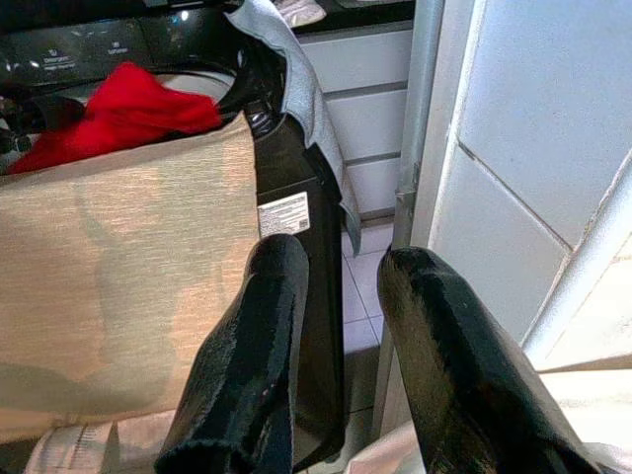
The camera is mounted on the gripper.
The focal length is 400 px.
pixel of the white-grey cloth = (287, 59)
